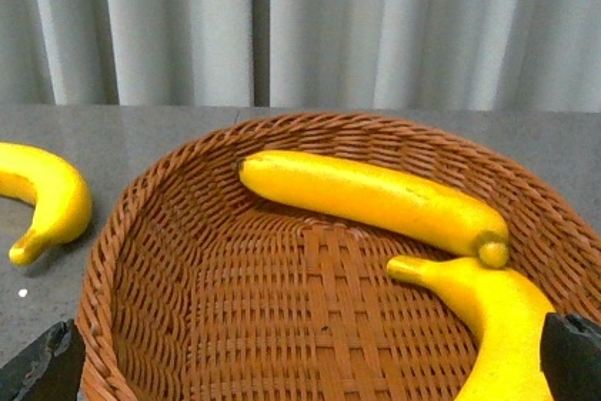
**In the picture from the camera on the wrist, what's the up/down difference between the brown wicker basket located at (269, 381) and the gripper's direction line?**
Down: 14.6 centimeters

**How far to the left or right of where the gripper is pointing is the yellow banana located at (401, 203)?**
Right: 8.8 centimeters

**How much further along its pointing direction must the tool tip go to reach the level of the yellow banana located at (401, 203)?**
23.6 centimeters

